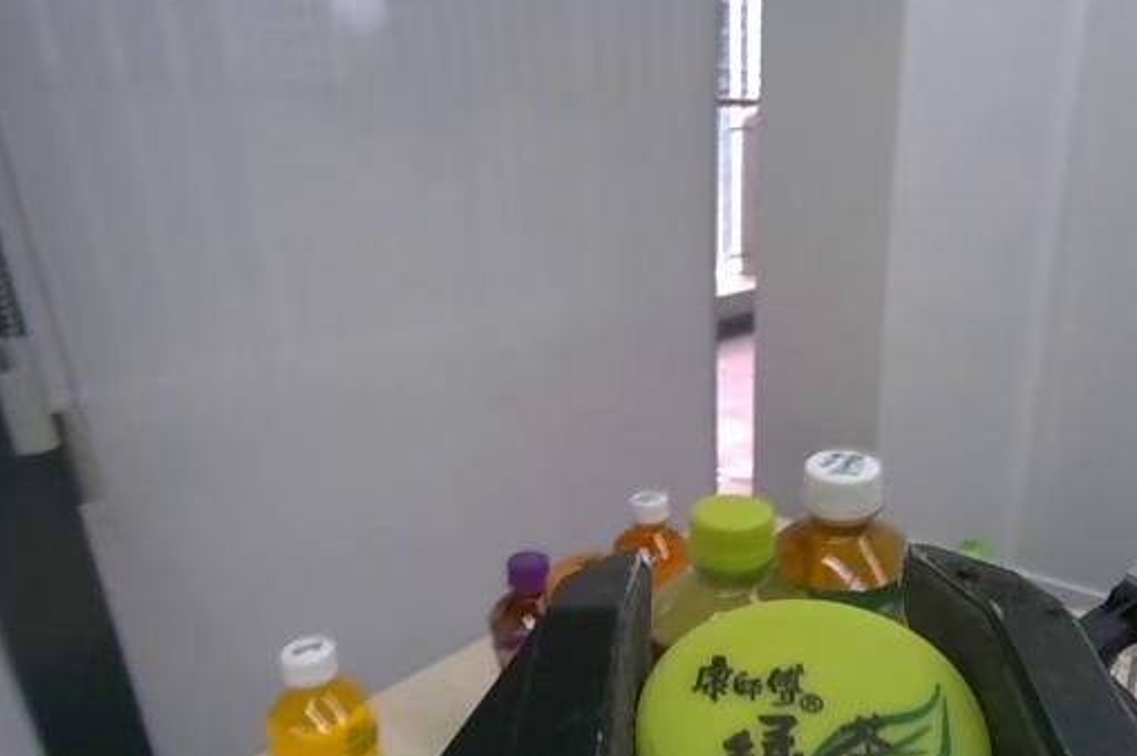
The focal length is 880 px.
**If the yellow bottle @ (325, 754) slid into the white cap @ (842, 479), which way would the white cap @ (842, 479) get knocked from the camera's view, right or left?**
right

**If you edit the photo so the yellow bottle @ (325, 754) and the white cap @ (842, 479) trade places, would the yellow bottle @ (325, 754) then be on the left or right of the white cap @ (842, 479)?**
right

**If you wanted to hide one of these under the other, which would go underneath, the white cap @ (842, 479) or the yellow bottle @ (325, 754)?**
the white cap

**If a gripper carried one of them right in front of its camera, which would leave less of the scene visible, the white cap @ (842, 479) or the yellow bottle @ (325, 754)?**
the yellow bottle

**Suppose the yellow bottle @ (325, 754) and the white cap @ (842, 479) were aligned directly in front of the lens, one behind the other. Which would be hidden, the white cap @ (842, 479) or the yellow bottle @ (325, 754)?**
the yellow bottle

